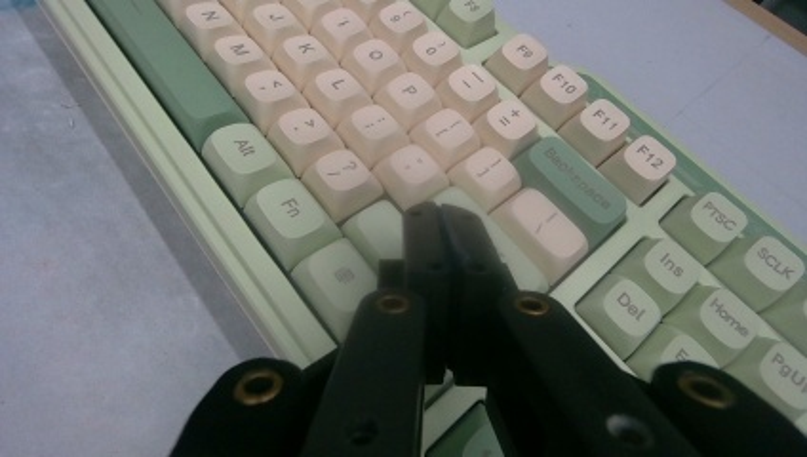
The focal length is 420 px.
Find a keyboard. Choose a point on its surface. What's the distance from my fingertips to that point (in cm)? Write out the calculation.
Where the fingertips would meet: at (435, 252), depth ≈ 11.2 cm
Keyboard: at (314, 113), depth ≈ 12.6 cm
Ahead = object depth - fingertip depth = 12.6 - 11.2 = 1.4 cm
Right of the fingertips ≈ -3.5 cm
Down from the fingertips ≈ -4.2 cm
Total distance = √(ahead² + right² + down²) = √(1.4² + (-3.5)² + (-4.2)²) = 5.6 cm
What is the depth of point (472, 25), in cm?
15.5
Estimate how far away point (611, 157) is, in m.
0.138
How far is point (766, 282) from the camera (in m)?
0.119
